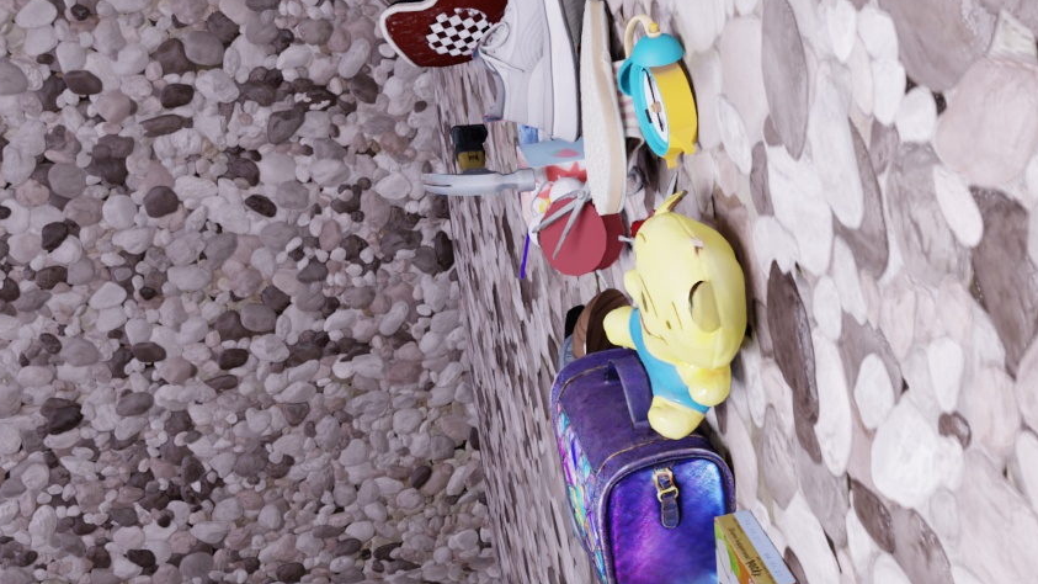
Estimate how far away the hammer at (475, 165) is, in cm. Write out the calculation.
Edge pixels: (421, 180), (539, 169)
Actual size parallel to the image plane ≈ 13.8 cm
Size in pixels = √((539 - 421)² + (180 - 169)²) = 119 px
Focal length ≈ 1130 px
Depth = focal length × actual size / size in pixels = 1130 × 13.8 / 119 = 131.0 cm
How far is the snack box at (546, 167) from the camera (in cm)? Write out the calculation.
Edge pixels: (522, 130), (537, 228)
Actual size parallel to the image plane ≈ 11.3 cm
Size in pixels = √((537 - 522)² + (228 - 130)²) = 99 px
Depth = focal length × actual size / size in pixels = 1130 × 11.3 / 99 = 129.0 cm
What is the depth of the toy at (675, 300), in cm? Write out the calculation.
Edge pixels: (718, 231), (650, 427)
Actual size parallel to the image plane ≈ 16.8 cm
Size in pixels = √((718 - 650)² + (427 - 231)²) = 207 px
Depth = focal length × actual size / size in pixels = 1130 × 16.8 / 207 = 91.7 cm
